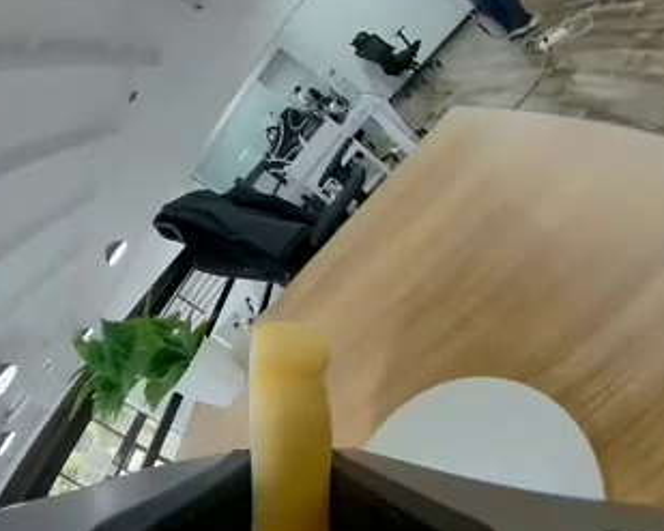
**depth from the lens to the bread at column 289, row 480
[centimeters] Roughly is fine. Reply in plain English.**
Seen from the camera, the bread at column 289, row 480 lies at a depth of 7 cm.

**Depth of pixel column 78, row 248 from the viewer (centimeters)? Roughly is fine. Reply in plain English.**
Along the camera's viewing axis, pixel column 78, row 248 is 561 cm out.

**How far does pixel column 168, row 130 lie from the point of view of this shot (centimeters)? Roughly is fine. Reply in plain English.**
The distance between the lens and pixel column 168, row 130 is 527 cm.

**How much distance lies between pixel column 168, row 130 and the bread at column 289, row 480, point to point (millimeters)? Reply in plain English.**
distance from pixel column 168, row 130 to the bread at column 289, row 480 is roughly 6483 mm

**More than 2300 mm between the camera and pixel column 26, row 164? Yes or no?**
yes

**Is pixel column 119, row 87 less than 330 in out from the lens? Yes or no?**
yes

